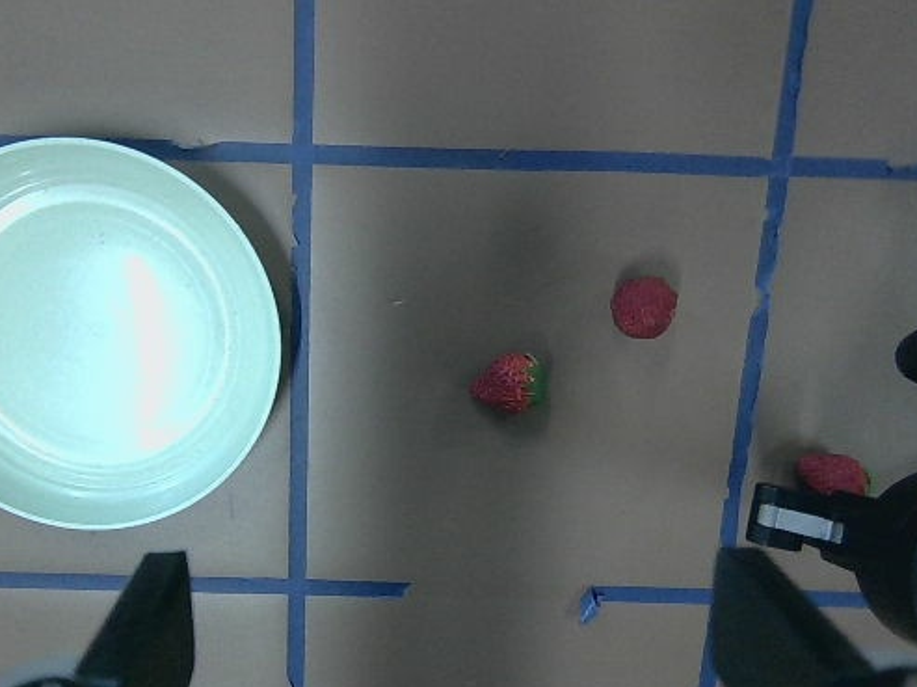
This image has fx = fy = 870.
(1) I want to know how far the strawberry at pixel (510, 386) is from the camera. I need it in cm.
Solution: Approx. 42.8 cm.
(2) How much jaw opening does the strawberry at pixel (510, 386) require in cm?
Solution: Approx. 3.1 cm.
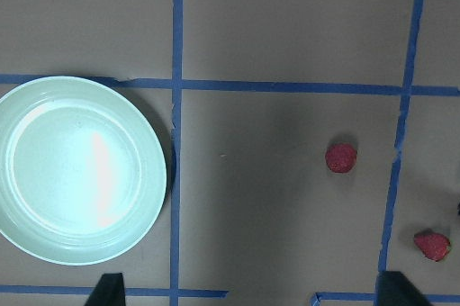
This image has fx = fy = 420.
(3) I want to know how far the strawberry at pixel (433, 243) is from the camera. I need it in cm.
Solution: Approx. 45.3 cm.
